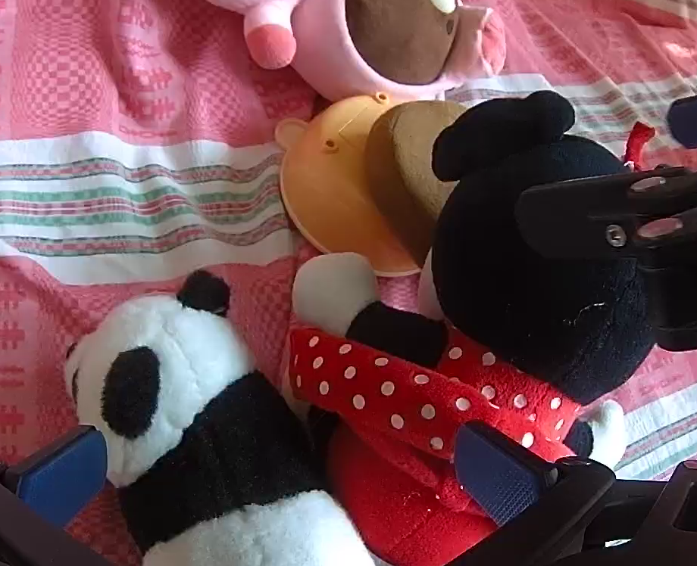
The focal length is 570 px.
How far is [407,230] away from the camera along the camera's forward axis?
271mm

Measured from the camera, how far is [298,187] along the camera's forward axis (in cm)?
29.2

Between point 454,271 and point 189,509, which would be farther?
point 454,271

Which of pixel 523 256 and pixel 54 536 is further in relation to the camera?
pixel 523 256

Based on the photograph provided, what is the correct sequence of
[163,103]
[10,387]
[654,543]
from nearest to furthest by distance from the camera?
[654,543], [10,387], [163,103]

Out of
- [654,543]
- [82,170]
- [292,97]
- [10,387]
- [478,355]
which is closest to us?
[654,543]

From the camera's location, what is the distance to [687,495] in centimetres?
7.9

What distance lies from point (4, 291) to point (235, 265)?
0.368ft

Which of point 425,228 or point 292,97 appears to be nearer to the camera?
point 425,228

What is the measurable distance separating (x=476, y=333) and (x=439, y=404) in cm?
2.7

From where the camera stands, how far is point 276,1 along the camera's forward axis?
277mm

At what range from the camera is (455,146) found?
7.64 inches

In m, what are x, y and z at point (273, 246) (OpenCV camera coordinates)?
(-0.039, -0.019, 0.292)

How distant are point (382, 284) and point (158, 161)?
0.14m

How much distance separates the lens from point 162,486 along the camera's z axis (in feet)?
0.53

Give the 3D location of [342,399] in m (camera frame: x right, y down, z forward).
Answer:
(-0.001, 0.038, 0.180)

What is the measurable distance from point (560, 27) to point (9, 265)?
1.660 feet

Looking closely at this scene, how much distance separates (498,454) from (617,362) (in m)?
0.08

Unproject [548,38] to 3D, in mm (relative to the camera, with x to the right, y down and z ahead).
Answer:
(186, -220, 457)

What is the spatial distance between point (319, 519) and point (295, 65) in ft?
0.86

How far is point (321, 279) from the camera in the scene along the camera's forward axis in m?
0.21

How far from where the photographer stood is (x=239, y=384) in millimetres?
184

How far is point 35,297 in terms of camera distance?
22.0cm
